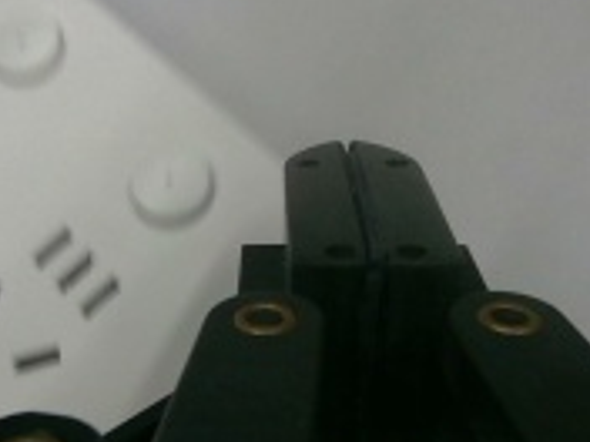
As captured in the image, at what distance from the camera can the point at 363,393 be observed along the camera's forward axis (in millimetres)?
84

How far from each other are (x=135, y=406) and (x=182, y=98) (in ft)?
0.189

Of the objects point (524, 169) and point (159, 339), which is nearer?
point (159, 339)

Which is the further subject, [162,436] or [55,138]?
[55,138]

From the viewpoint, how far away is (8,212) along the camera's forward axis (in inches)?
5.15

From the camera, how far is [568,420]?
6.1 cm

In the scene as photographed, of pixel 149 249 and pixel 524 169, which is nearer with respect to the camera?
pixel 149 249

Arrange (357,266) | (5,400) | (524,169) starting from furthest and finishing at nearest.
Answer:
(524,169) → (5,400) → (357,266)

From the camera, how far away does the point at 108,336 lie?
0.122m

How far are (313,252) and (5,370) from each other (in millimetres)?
65

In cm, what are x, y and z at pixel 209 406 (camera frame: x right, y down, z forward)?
(-0.7, 1.6, 6.3)

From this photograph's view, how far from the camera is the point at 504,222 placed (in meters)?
0.159

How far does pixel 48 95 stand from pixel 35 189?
20 mm

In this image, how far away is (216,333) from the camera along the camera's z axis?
74 millimetres

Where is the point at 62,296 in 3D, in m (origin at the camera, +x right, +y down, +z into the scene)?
(-0.040, 0.013, 0.125)

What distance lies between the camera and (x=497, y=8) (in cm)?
17.9

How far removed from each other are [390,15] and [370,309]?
0.115 meters

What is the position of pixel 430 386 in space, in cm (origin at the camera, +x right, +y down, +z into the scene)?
(1.6, 1.9, 8.3)

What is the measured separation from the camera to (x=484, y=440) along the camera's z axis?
0.214 feet

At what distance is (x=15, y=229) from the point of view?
130mm

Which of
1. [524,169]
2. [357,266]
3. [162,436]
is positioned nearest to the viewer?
[162,436]

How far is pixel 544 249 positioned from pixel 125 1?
0.117m

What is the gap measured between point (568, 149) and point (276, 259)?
9.8 centimetres
